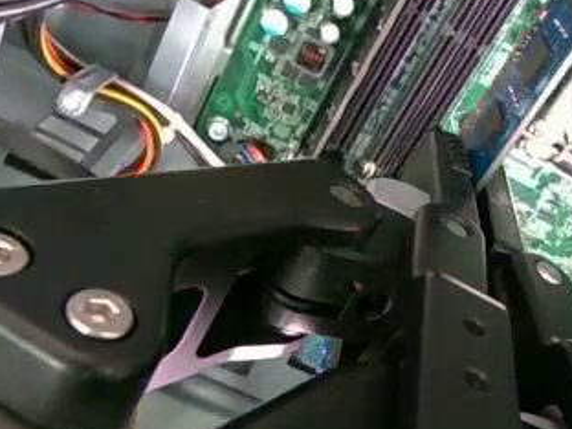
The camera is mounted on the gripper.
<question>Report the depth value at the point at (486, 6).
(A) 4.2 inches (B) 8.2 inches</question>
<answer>(B) 8.2 inches</answer>
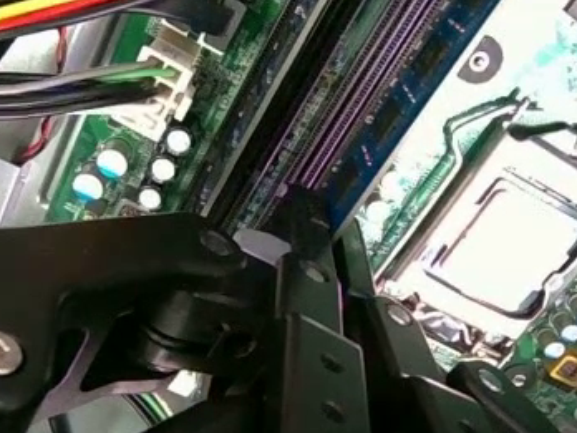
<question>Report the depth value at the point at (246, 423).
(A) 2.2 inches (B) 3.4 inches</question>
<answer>(B) 3.4 inches</answer>
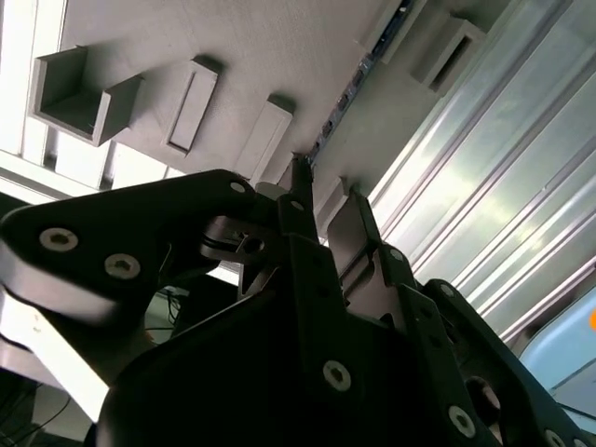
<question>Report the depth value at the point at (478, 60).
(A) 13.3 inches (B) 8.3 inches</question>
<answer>(B) 8.3 inches</answer>
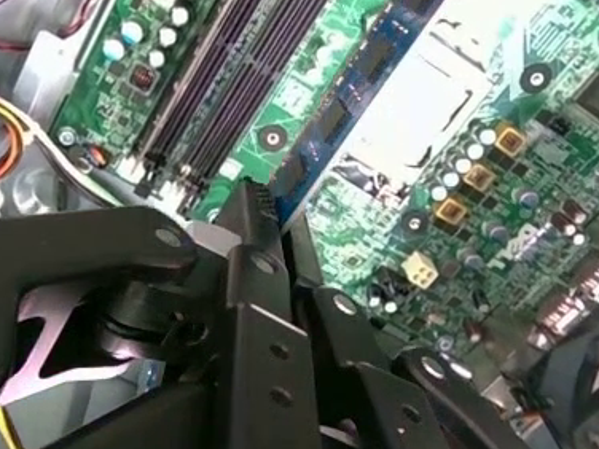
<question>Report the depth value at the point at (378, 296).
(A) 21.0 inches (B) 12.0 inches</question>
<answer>(B) 12.0 inches</answer>
